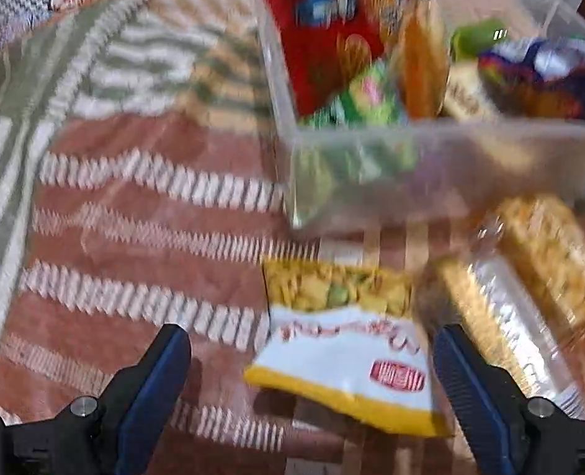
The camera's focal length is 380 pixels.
Give a pixel on a white-and-yellow snack pack, and its distance along the optical axis in cm. (Use "None" if it's out of view.)
(350, 355), 11.1 cm
Kindly provide the distance between the spot at (584, 60) and the spot at (492, 61). Answer in cm. Number only.
5.7
